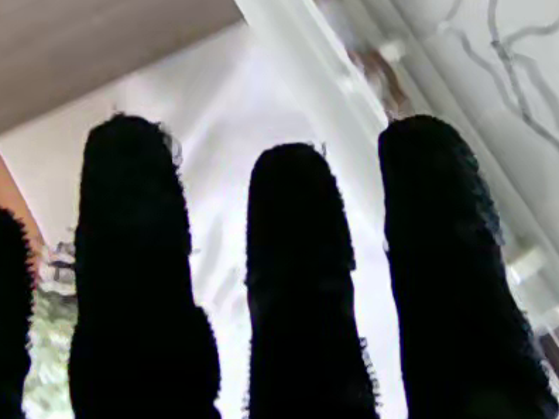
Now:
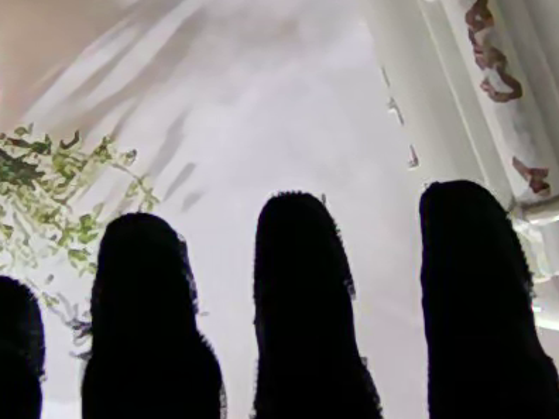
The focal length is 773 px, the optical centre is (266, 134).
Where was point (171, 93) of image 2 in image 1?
[205, 204]
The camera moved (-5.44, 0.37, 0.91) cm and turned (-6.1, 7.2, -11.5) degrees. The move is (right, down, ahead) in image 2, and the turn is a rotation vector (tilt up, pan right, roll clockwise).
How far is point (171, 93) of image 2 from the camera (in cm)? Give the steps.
Match in image 1: (205, 204)
Lens distortion: small
Without the rotation = (205, 204) rotated by (6.1, -7.2, 11.5) degrees = (102, 99)
Shift in x = 102 - 171 = -69 px
Pixels from centre = 102 - 266 = -164 px
Depth = (focal length * move right - pixels from centre * move ahead) / shift = (773 * (-5.44) - (-164) * 0.91) / (-69) = (-4205.12 - (-149.24)) / (-69) = -4055.88 / (-69) = 58.8 cm
